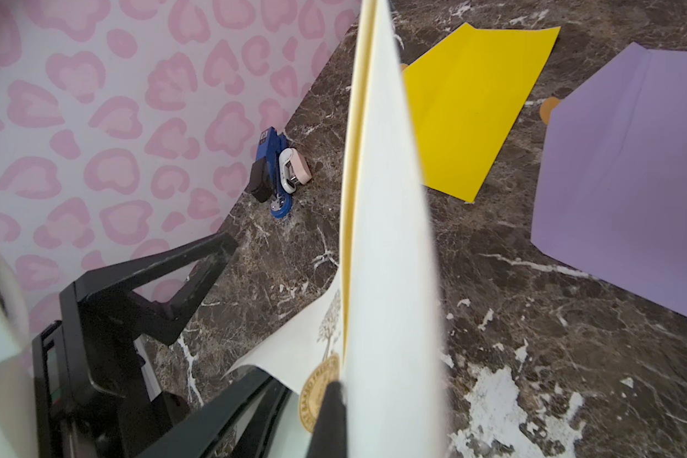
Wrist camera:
forward reach from the fingertips to the purple envelope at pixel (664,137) = 24.9 centimetres.
the purple envelope left/right from fingers = Right 27.9 centimetres.
